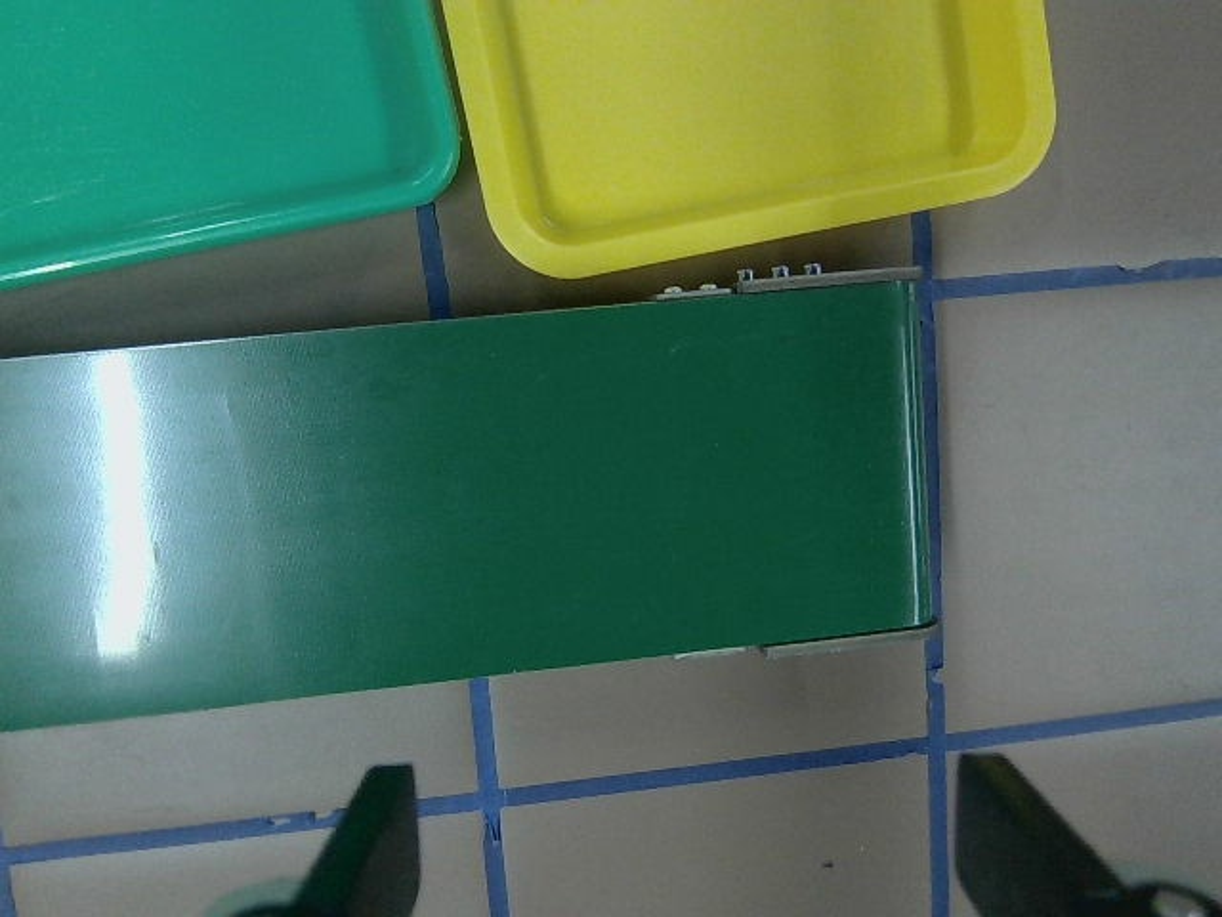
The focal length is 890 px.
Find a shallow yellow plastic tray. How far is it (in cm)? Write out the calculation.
Location: (745, 96)
Edges: (472, 139), (1053, 139)
Span in the image = 1053 − 472 = 581 px
Real span ≈ 26.1 cm
Depth = focal length × real span ÷ span in the image = 890 × 26.1 ÷ 581 = 40.0 cm
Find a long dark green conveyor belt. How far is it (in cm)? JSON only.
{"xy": [461, 514], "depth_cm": 36.5}
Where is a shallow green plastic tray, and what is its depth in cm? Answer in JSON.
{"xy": [189, 115], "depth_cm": 39.6}
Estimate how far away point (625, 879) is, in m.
0.470
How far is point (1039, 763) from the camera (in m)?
0.483
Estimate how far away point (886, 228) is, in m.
0.432
